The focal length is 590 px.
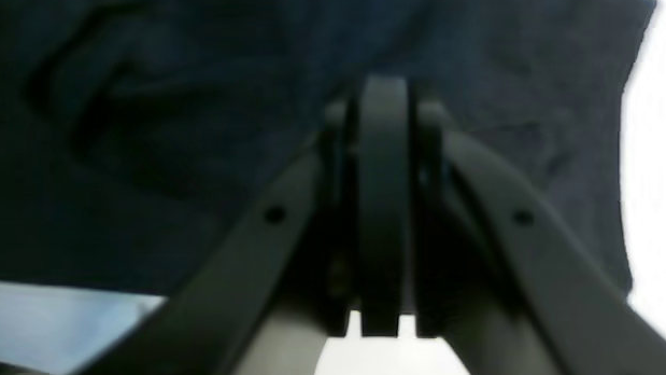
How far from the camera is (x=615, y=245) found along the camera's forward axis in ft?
0.64

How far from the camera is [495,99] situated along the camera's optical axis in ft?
0.60

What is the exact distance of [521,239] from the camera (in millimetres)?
77

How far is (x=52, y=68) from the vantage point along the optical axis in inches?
7.91

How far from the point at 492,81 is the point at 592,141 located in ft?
0.13

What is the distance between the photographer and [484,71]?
0.595ft

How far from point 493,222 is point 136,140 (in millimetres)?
148

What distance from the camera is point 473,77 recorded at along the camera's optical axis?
181 mm

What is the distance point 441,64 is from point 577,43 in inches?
1.71

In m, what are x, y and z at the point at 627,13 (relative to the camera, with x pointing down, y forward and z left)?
(-0.054, 0.173, -0.092)

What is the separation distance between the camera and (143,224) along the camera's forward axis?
0.696ft

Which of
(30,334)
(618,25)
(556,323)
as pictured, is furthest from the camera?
(30,334)

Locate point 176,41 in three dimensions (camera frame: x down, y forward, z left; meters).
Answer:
(-0.046, 0.193, 0.049)

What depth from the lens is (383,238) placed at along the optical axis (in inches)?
3.59

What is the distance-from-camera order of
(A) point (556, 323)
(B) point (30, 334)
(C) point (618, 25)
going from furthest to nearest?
(B) point (30, 334) → (C) point (618, 25) → (A) point (556, 323)

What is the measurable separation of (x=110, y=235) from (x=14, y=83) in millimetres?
59

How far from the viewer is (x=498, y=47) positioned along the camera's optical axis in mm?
180

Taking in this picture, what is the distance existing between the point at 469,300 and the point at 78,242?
6.95 inches

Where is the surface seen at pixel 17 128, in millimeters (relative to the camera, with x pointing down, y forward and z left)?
(-20, 211, 105)

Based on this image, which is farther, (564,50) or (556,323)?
(564,50)

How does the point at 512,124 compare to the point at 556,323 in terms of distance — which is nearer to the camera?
the point at 556,323

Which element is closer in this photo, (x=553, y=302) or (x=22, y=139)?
(x=553, y=302)

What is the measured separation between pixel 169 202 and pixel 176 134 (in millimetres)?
25
